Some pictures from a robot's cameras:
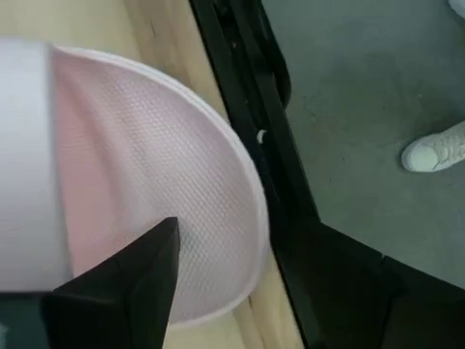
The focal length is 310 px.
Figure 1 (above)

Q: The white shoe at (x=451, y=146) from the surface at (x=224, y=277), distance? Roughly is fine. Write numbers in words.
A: Ninety-four centimetres.
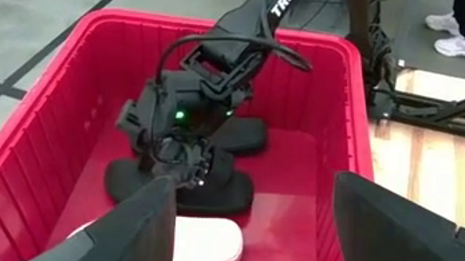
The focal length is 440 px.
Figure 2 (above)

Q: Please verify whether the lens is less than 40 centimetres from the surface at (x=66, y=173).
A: No.
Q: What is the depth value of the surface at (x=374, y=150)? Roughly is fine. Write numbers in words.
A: Eighty centimetres.
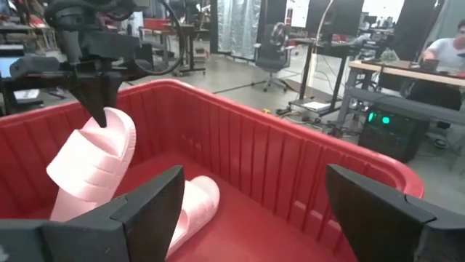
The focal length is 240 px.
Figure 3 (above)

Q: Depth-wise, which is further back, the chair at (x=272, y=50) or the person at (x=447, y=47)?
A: The chair.
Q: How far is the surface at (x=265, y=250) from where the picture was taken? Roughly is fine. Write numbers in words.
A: Forty-one centimetres.
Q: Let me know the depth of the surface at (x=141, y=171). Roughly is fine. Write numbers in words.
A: Fifty-eight centimetres.
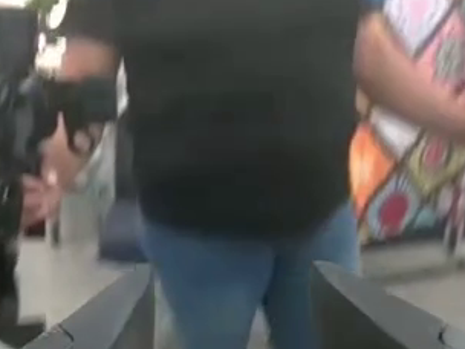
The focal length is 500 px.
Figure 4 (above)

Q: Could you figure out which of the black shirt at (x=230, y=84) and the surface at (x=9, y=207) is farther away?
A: The black shirt at (x=230, y=84).
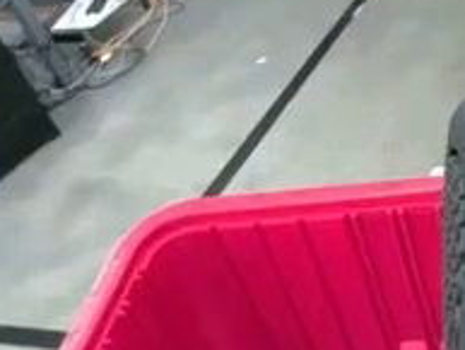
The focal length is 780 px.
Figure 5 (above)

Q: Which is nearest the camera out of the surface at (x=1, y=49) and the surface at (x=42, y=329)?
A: The surface at (x=42, y=329).
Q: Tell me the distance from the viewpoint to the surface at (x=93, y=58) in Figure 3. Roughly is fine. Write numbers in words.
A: Thirty-four centimetres.
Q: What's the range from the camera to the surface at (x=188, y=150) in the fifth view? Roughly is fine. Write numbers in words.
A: Three hundred centimetres.
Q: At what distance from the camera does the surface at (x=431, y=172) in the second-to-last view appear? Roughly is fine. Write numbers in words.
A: Two hundred fifty-eight centimetres.
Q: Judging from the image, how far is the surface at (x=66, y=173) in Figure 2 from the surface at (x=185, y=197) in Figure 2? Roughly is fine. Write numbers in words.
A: Nineteen centimetres.
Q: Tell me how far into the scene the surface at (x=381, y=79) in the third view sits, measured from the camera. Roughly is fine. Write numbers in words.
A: Two hundred fifty-one centimetres.
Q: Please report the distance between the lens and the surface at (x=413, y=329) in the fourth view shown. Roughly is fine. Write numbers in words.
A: Seven centimetres.
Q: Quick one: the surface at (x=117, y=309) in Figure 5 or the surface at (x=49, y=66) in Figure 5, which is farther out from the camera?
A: The surface at (x=49, y=66) in Figure 5.
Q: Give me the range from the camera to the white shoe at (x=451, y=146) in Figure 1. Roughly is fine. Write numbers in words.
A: Eighty-five centimetres.
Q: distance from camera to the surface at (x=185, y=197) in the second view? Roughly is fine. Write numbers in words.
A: Sixty-five centimetres.
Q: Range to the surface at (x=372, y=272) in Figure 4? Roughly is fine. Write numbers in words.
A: Two hundred forty-seven centimetres.
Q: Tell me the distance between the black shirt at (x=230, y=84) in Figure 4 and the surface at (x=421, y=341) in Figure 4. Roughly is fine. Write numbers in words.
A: Sixty-one centimetres.
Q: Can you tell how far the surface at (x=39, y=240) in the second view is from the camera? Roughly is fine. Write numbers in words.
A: Sixty centimetres.
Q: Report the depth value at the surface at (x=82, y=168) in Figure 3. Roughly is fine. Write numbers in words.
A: Thirty-two centimetres.
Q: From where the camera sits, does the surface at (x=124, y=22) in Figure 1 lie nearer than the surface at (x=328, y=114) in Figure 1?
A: Yes.
